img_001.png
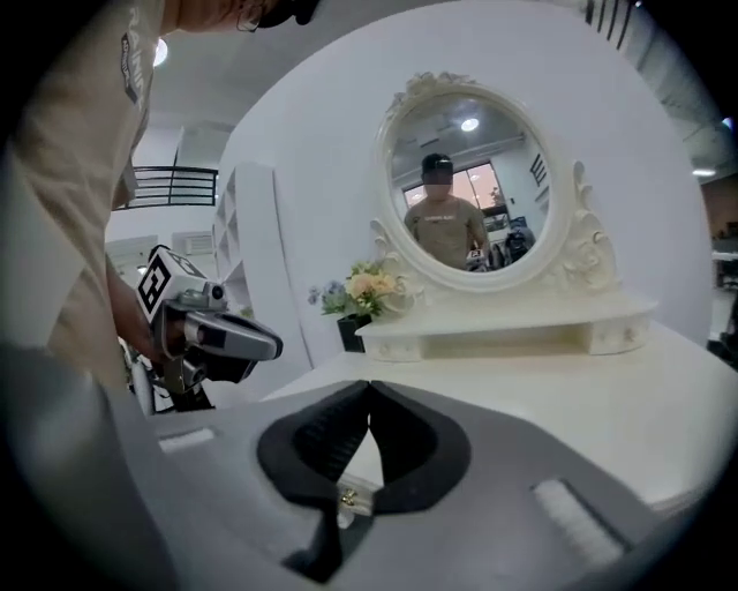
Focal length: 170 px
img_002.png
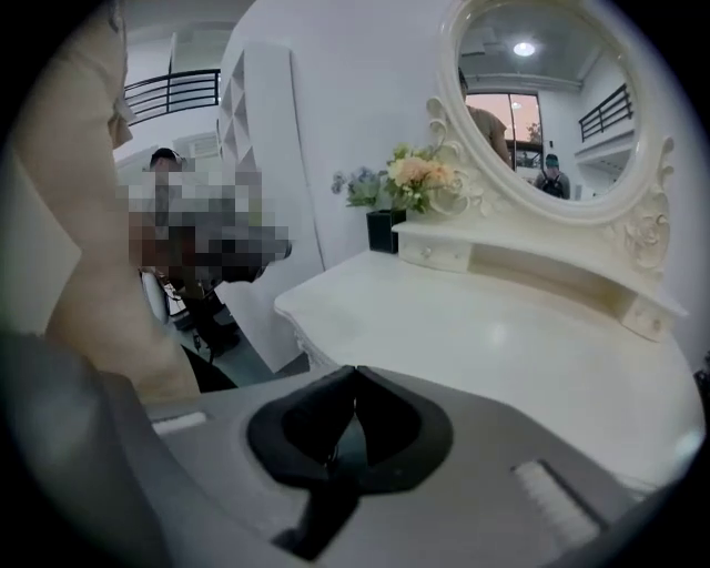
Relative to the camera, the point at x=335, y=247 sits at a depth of 92.3 centimeters.
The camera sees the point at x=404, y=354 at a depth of 20.3 centimeters.
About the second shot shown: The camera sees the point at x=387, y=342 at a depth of 22.4 centimeters.
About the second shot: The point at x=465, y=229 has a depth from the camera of 34.2 centimeters.
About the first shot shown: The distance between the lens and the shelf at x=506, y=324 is 30.4 centimeters.
